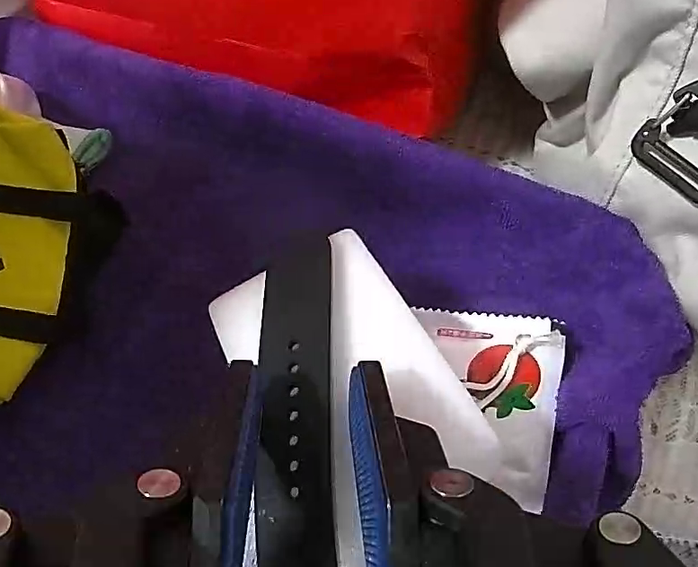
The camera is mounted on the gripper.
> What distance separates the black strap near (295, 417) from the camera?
The camera is 4.7 inches from the black strap near (295, 417).
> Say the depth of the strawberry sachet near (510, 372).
Depth: 6.3 inches.
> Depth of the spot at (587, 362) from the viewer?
Depth: 6.2 inches.
